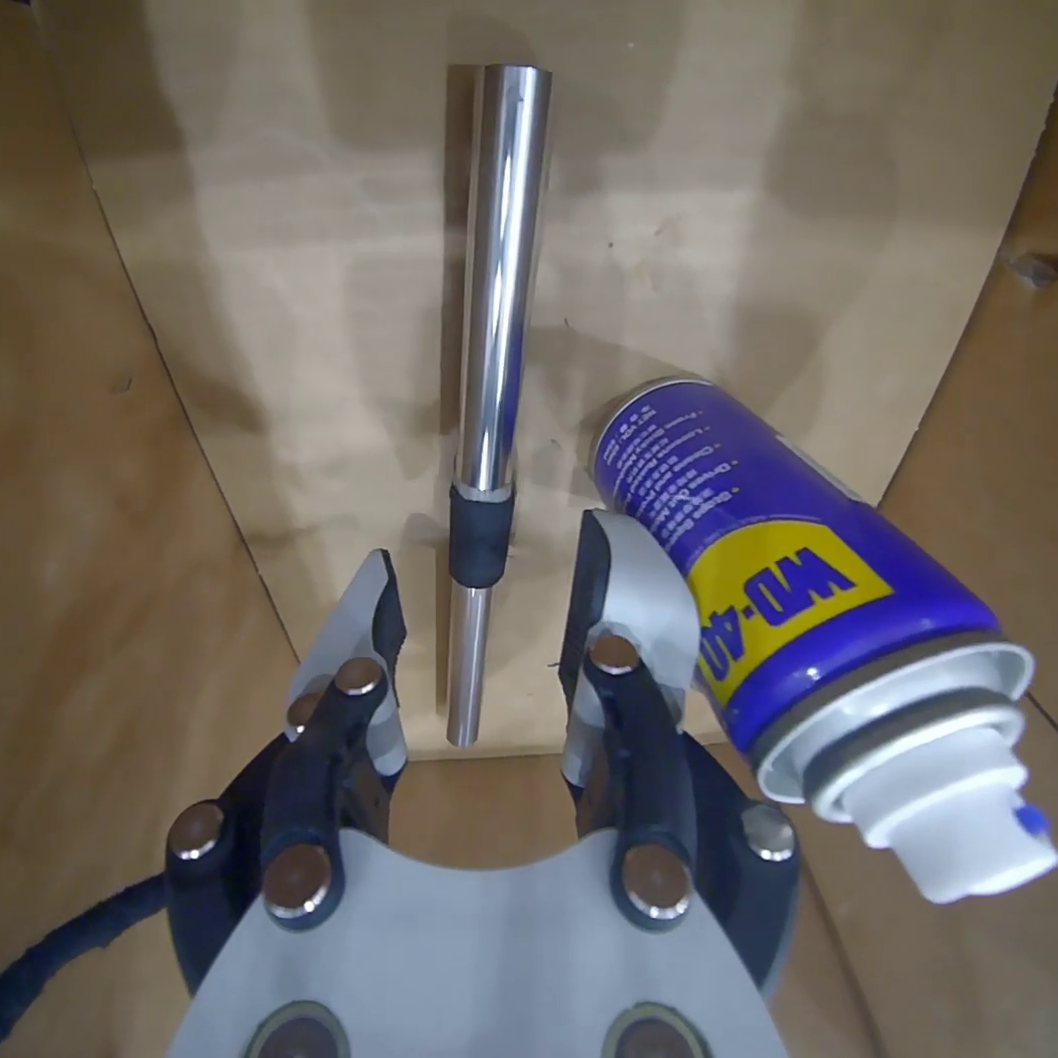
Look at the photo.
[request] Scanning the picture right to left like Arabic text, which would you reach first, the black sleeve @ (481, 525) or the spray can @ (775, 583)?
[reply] the spray can
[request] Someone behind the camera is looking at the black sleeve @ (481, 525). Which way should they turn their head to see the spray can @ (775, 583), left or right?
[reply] right
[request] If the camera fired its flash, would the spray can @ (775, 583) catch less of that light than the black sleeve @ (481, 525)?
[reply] no
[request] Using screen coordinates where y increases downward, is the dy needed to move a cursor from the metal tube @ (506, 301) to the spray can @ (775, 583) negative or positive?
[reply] positive
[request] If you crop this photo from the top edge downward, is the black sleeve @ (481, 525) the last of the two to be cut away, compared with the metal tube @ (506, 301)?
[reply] yes
